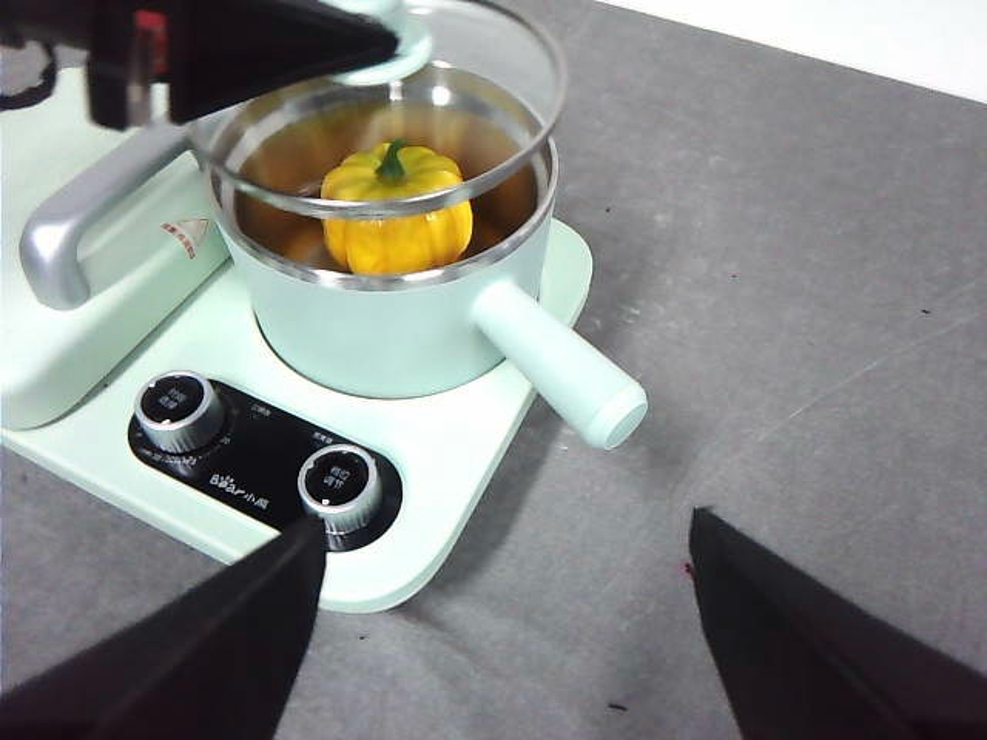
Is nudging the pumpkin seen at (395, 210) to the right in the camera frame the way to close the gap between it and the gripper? yes
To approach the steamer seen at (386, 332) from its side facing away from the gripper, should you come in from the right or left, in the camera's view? left
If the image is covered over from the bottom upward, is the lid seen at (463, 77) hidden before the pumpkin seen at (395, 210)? no
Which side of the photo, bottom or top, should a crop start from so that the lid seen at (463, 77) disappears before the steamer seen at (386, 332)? top
